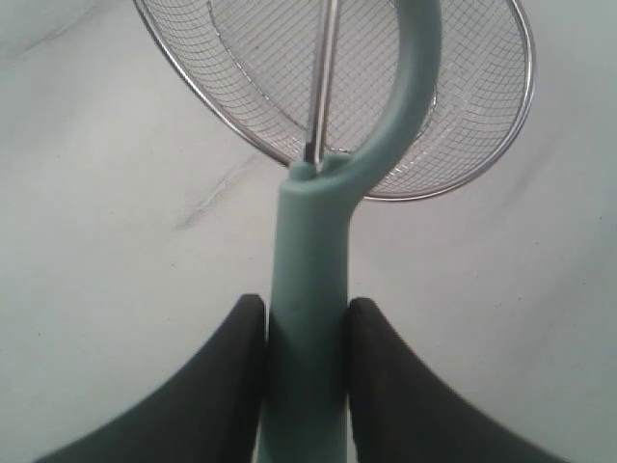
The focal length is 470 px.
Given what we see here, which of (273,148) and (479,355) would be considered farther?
(479,355)

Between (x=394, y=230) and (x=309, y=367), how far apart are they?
26.3cm

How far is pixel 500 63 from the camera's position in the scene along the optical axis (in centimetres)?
32.7

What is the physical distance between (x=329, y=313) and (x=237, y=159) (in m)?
0.267

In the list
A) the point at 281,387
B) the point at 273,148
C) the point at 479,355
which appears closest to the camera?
the point at 281,387

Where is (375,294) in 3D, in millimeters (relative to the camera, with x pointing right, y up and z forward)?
(49, -61, 345)

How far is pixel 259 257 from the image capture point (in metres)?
0.347

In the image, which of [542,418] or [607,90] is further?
[607,90]

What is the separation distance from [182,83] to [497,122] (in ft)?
0.760

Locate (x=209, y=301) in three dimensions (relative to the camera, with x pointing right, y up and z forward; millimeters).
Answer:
(-70, -65, 341)

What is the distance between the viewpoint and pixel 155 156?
1.179ft

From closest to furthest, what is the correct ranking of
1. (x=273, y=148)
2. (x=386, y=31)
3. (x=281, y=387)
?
1. (x=281, y=387)
2. (x=273, y=148)
3. (x=386, y=31)

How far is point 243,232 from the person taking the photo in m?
0.350

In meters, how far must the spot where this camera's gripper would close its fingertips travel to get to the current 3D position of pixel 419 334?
0.241

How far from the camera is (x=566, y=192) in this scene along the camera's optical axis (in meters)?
0.359

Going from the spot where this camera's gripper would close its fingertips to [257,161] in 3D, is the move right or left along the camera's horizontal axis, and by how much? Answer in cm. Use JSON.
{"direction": "left", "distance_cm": 3.9}

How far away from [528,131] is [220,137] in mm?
236

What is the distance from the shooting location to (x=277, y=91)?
36.6 cm

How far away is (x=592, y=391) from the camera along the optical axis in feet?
1.102

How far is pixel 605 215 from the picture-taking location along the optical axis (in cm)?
35.6

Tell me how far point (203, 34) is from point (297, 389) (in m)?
0.340

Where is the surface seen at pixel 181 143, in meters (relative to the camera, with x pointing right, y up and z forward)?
(-0.095, 0.052, 0.361)

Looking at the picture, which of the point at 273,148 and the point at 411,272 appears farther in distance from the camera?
the point at 411,272

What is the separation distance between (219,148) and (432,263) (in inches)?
7.12

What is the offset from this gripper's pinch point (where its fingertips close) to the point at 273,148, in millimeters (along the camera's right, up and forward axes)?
(-23, 74, 183)

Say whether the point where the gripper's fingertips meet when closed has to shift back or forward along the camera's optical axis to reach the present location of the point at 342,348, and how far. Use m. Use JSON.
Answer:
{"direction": "back", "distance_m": 0.029}

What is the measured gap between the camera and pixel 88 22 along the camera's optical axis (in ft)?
1.236
